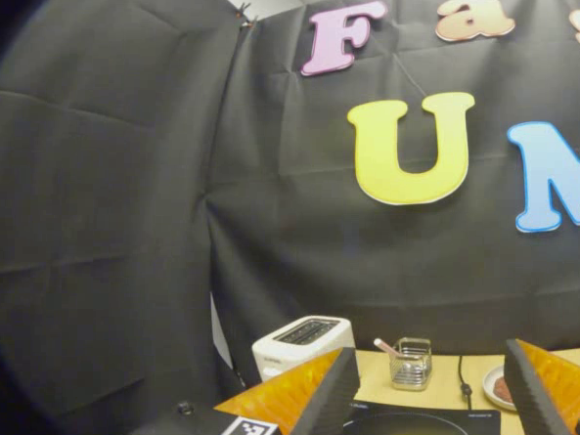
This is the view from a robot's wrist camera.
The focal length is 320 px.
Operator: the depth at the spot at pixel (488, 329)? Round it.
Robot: 64 centimetres.
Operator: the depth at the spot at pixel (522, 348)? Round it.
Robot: 10 centimetres.
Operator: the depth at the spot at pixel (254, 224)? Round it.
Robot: 101 centimetres.
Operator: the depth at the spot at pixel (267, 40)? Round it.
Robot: 119 centimetres.
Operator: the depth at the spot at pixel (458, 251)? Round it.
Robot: 70 centimetres.
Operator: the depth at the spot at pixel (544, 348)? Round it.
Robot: 54 centimetres.
